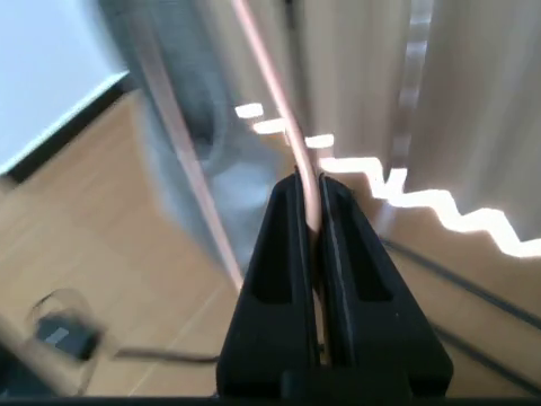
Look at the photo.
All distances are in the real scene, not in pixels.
From the spot at pixel (457, 44) to the spot at pixel (26, 264) it is 1.52 m.
The 3D distance between the spot at pixel (73, 224) and the spot at pixel (204, 271) comes to 0.58 m.
From the viewpoint of this photo, the spot at pixel (187, 273) is 1.20 m away.
Seen from the camera, the spot at pixel (457, 44) lies at a depth of 0.68 m.
Of the two, the spot at pixel (73, 224) and the spot at pixel (204, 271), the one nearest the camera is the spot at pixel (204, 271).
